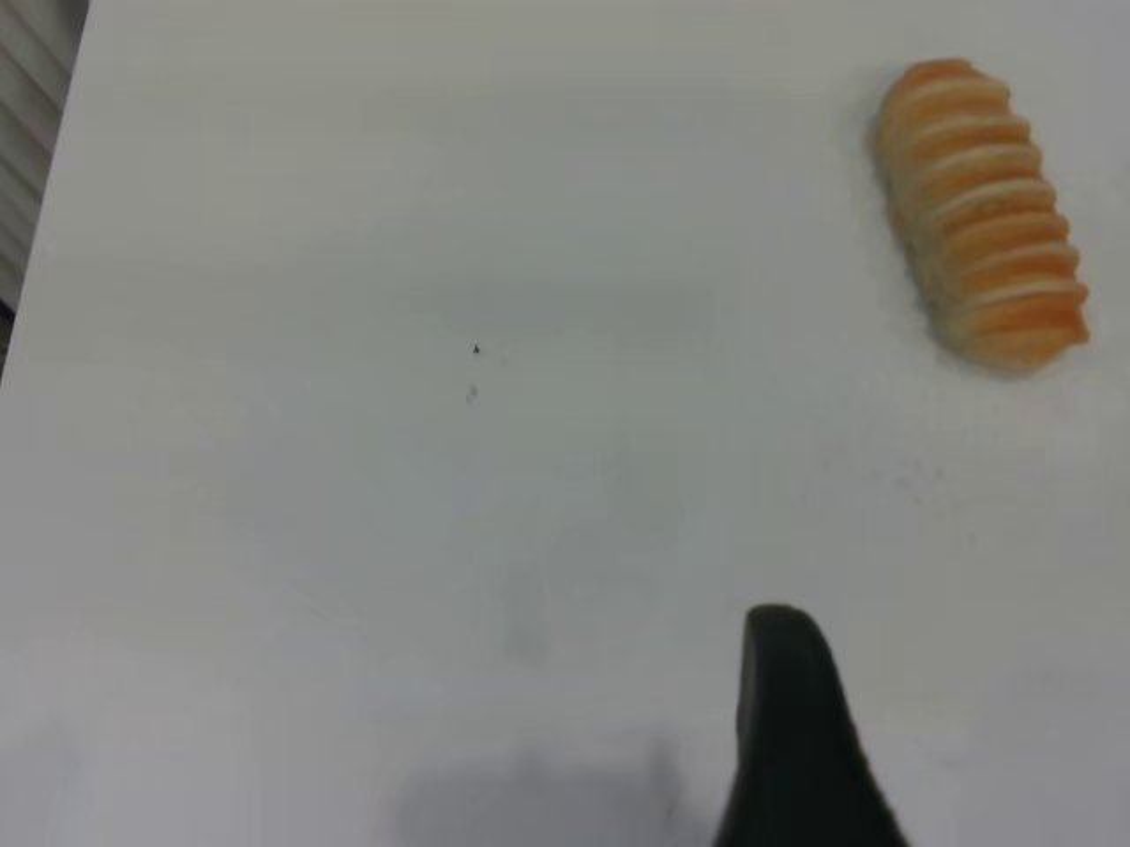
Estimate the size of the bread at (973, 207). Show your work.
Actual size ≈ 14.6 cm
Opposite edges: (919, 63), (1035, 368)
Size in pixels = sqrt((1035 - 919)^2 + (368 - 63)^2) = 326 px
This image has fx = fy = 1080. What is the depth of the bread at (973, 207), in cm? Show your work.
Depth = focal length * actual size / size in pixels = 1080 * 14.6 / 326 = 48.4 cm
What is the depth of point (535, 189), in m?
0.502
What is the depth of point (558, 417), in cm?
46.6
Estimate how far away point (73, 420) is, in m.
0.472
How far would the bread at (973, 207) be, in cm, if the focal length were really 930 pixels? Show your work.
Depth = focal length * actual size / size in pixels = 930 * 14.6 / 326 = 41.7 cm
